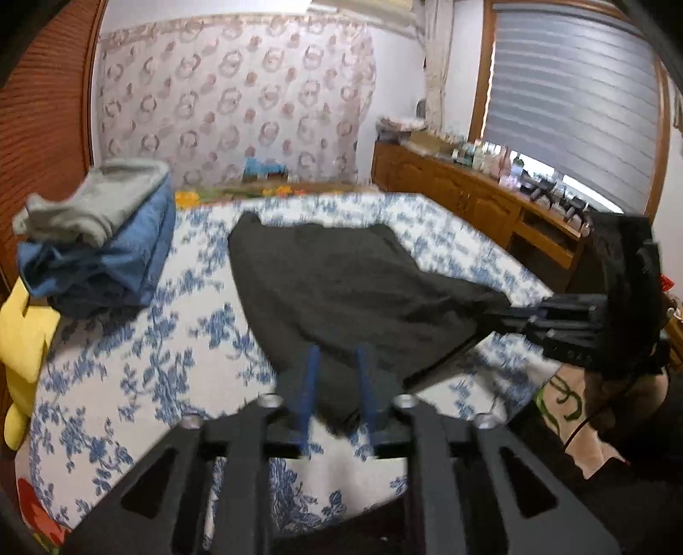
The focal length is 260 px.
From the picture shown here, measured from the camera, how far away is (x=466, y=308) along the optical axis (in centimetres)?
21.5

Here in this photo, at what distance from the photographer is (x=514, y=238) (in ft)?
3.893

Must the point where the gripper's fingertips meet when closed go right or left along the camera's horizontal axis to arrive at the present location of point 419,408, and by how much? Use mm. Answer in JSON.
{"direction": "right", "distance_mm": 25}

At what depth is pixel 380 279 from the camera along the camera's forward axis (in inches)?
10.80

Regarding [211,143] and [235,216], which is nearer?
[235,216]

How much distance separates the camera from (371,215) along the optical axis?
0.445 m

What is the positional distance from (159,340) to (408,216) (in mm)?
440

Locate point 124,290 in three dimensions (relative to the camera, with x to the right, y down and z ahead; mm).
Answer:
(-202, 7, 185)

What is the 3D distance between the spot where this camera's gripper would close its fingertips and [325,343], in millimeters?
73

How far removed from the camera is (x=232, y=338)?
20.6 cm

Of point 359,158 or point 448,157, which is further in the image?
point 359,158

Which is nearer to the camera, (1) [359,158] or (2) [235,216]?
(2) [235,216]

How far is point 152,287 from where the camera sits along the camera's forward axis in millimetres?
225

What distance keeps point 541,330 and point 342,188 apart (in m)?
1.468

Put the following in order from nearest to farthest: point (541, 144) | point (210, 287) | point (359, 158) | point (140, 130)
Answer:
point (210, 287)
point (541, 144)
point (140, 130)
point (359, 158)

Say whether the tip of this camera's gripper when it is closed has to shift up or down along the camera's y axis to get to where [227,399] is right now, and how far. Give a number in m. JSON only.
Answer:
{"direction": "down", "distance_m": 0.048}

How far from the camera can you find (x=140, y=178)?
25.5 centimetres

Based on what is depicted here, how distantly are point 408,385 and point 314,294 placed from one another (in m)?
0.122

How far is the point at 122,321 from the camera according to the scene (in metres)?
0.193

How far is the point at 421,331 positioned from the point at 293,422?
18.1 cm

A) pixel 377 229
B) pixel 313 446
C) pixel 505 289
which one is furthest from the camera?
pixel 377 229

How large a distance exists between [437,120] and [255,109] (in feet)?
4.830

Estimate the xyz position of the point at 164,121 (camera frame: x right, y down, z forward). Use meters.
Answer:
(-1.297, -1.196, 1.329)

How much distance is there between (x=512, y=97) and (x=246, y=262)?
2.099 m

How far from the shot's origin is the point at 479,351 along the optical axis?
0.737ft

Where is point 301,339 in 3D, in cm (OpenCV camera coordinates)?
(-3.1, 4.5, 20.7)

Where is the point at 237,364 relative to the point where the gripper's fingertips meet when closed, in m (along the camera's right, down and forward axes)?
(-0.080, 0.029, 0.057)
